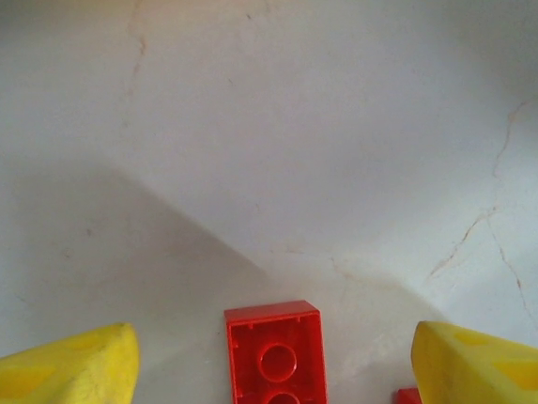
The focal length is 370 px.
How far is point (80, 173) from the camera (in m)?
0.135
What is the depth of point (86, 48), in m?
0.137
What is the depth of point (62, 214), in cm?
13.3
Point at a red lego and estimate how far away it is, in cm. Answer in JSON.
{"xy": [275, 340], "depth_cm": 12.4}
